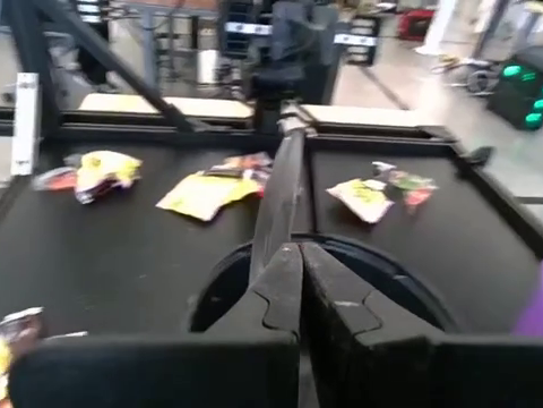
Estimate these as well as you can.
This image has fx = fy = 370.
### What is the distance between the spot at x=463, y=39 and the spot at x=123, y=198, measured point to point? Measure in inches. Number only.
190.5

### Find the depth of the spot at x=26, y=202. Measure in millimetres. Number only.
463

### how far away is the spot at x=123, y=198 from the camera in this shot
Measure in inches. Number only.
19.4

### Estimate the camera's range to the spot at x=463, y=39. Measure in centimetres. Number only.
424.2

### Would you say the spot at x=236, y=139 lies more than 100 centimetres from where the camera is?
no

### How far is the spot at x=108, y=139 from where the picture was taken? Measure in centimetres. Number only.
59.9

